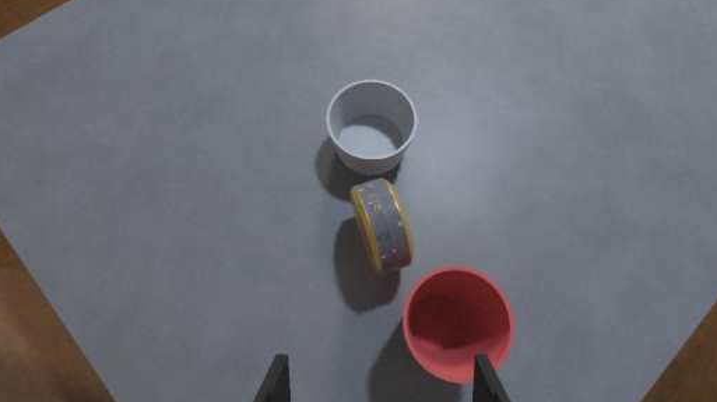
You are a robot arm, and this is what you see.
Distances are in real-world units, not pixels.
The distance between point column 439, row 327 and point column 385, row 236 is 4.7 inches.
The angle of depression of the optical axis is 71°.
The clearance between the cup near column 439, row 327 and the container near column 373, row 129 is 4.7 inches.
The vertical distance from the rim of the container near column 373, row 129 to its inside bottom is 1.9 inches.
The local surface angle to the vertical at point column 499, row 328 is 8°.
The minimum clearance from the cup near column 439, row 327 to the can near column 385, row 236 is 0.8 inches.
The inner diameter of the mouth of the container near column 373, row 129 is 3.3 inches.
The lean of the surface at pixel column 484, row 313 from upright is 8°.
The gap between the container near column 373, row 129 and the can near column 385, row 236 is 0.8 inches.
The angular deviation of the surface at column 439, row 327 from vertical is 90°.
